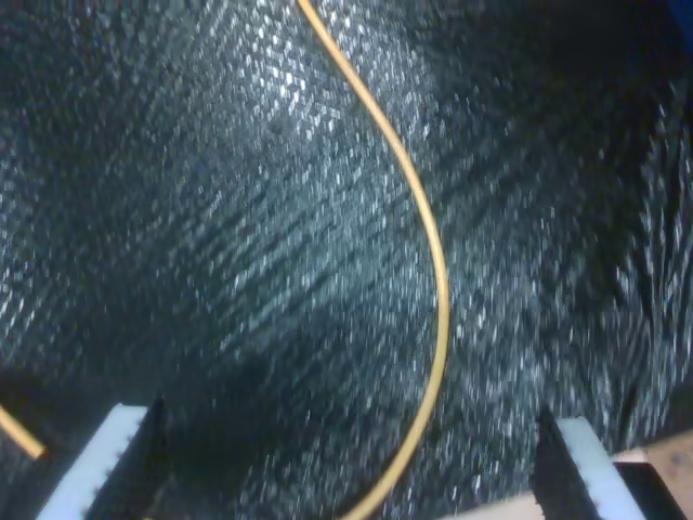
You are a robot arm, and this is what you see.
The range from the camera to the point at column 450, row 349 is 0.371 meters.
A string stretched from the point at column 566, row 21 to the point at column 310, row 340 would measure 0.243 meters.
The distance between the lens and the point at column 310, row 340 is 0.376 meters.
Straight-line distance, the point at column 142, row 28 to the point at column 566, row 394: 0.328 meters.
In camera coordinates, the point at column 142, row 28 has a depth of 0.403 meters.
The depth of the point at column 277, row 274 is 0.382 meters.
